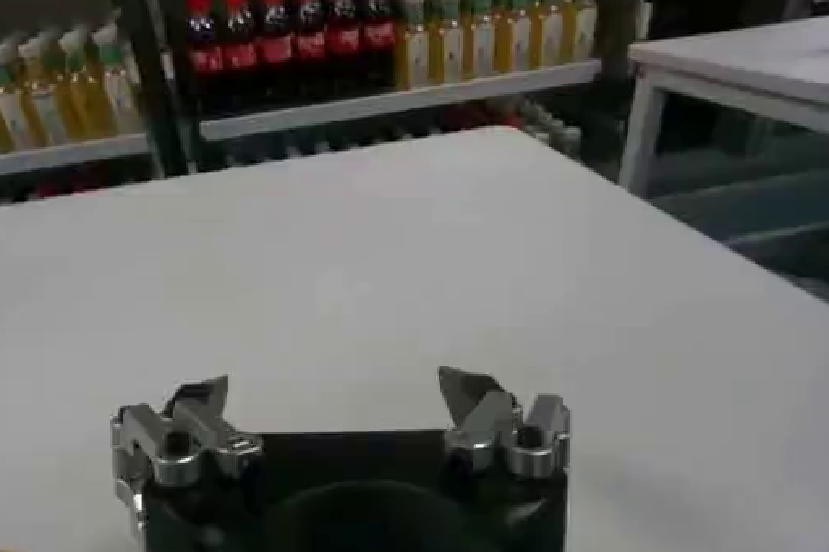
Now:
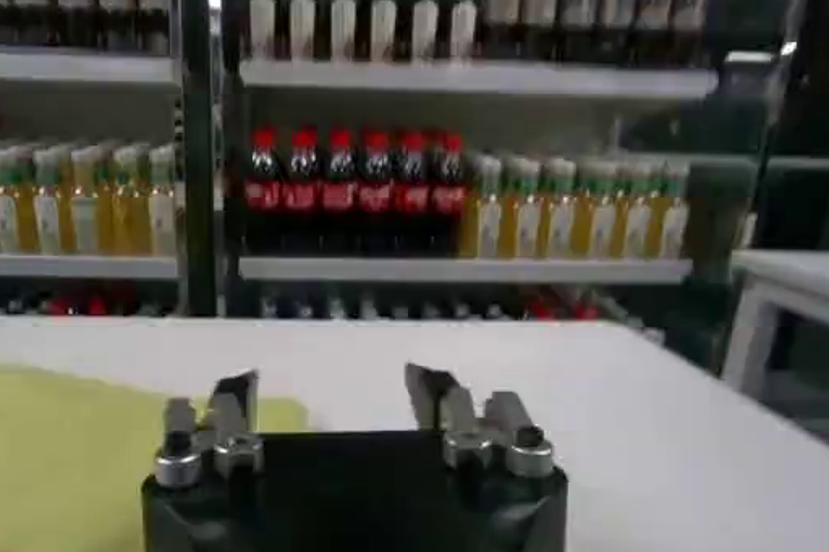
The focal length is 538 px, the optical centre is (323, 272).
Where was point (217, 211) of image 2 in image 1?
[170, 81]
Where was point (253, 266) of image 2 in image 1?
[213, 128]
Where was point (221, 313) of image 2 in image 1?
[192, 174]
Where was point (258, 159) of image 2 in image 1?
[197, 24]
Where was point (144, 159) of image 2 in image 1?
[89, 43]
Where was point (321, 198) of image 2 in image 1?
[262, 53]
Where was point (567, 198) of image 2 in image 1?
[487, 16]
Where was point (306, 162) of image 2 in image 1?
[242, 20]
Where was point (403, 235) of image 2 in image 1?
[343, 76]
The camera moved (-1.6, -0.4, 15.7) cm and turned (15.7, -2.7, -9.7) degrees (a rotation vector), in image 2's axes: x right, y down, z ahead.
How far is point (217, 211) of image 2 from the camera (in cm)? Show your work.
In image 1: (170, 81)
Lens distortion: small
With the camera's turn undone = (170, 81) rotated by (-15.7, 2.7, 9.7) degrees = (225, 217)
Shift in x = 225 - 217 = 8 px, too small to triangulate
Depth by eye: about 91.5 cm
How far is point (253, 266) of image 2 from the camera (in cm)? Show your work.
In image 1: (213, 128)
Lens distortion: small
With the camera's turn undone = (213, 128) rotated by (-15.7, 2.7, 9.7) degrees = (255, 265)
Shift in x = 255 - 253 = 2 px, too small to triangulate
Depth by eye: about 100.8 cm
